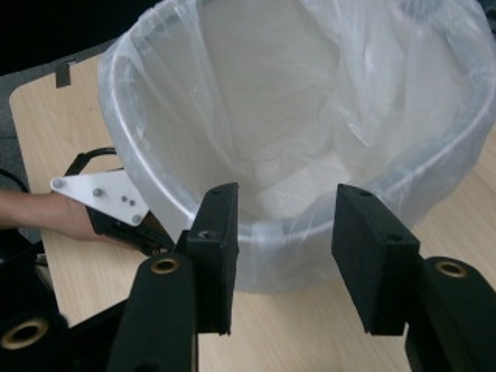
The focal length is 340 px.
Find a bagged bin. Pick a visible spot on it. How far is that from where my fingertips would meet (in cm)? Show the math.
Where the fingertips would meet: at (279, 204), depth ~ 11.2 cm
Bagged bin: at (291, 95), depth ~ 35.7 cm
Forward = object depth - fingertip depth = 35.7 - 11.2 = 24.5 cm
Right of the fingertips ~ 3.2 cm
Down from the fingertips ~ -10.1 cm
Total distance = sqrt(forward**2 + right**2 + down**2) = sqrt(24.5**2 + 3.2**2 + (-10.1)**2) = 26.7 cm
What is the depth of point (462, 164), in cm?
17.0
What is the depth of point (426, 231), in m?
0.39
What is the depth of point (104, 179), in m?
0.26
